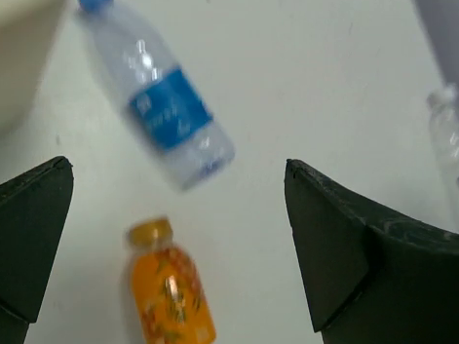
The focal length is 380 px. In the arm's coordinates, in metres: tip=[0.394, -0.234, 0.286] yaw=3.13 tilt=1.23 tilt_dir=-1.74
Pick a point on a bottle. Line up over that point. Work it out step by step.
Bottle: pixel (174, 315)
Spot straight below the gripper: (74, 214)
Gap right in the image ≈ 0.082 m
Gap up in the image ≈ -0.086 m
Image right, in the arm's axes = (cos(yaw), sin(yaw)) = (cos(3.13), sin(3.13)) = (-1.000, 0.012)
Image up, in the arm's axes = (-sin(yaw), cos(yaw)) = (-0.012, -1.000)
Move = gap right × image right + gap up × image up = 0.082 × (-1.000, 0.012) + (-0.086) × (-0.012, -1.000) = (-0.081, 0.087) m
New position = tip + move = (0.394, -0.234) + (-0.081, 0.087) = (0.313, -0.147) m
Length of the move = √((-0.081)² + 0.087²) = 0.119 m
Lined up already (within 0.02 m)? 0.119 ≥ 0.02, so no
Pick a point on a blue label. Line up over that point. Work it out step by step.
Blue label: pixel (171, 110)
Spot straight below the gripper: (74, 214)
Gap right in the image ≈ 0.072 m
Gap up in the image ≈ 0.097 m
Image right, in the arm's axes = (cos(yaw), sin(yaw)) = (cos(3.13), sin(3.13)) = (-1.000, 0.012)
Image up, in the arm's axes = (-sin(yaw), cos(yaw)) = (-0.012, -1.000)
Move = gap right × image right + gap up × image up = 0.072 × (-1.000, 0.012) + 0.097 × (-0.012, -1.000) = (-0.073, -0.096) m
New position = tip + move = (0.394, -0.234) + (-0.073, -0.096) = (0.321, -0.330) m
Length of the move = √((-0.073)² + (-0.096)²) = 0.121 m
Lined up already (within 0.02 m)? 0.121 ≥ 0.02, so no
